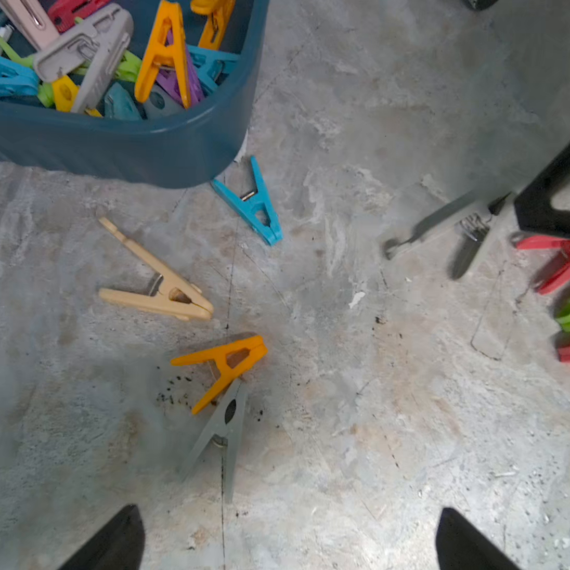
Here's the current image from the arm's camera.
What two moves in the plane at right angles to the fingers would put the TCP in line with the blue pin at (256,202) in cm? left by 1.8 cm, then up by 5.3 cm
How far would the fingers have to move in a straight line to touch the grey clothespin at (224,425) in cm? 8.3 cm
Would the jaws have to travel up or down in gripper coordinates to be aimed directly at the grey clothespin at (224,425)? down
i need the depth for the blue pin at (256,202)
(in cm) 19.4 cm
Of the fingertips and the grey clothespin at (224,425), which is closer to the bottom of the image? the fingertips
